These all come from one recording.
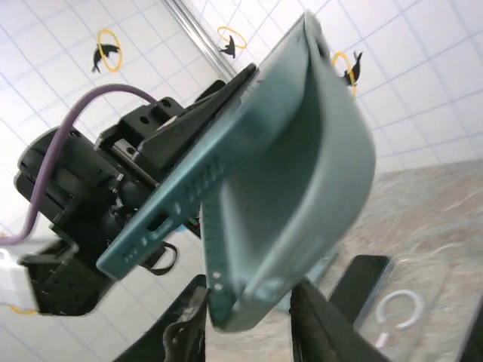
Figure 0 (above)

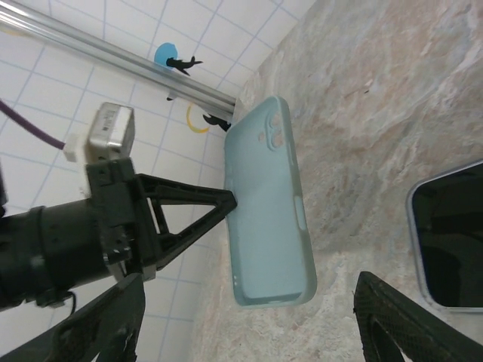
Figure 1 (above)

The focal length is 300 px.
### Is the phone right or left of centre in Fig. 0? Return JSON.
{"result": "right"}

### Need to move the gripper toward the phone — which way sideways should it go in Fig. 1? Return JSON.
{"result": "right"}

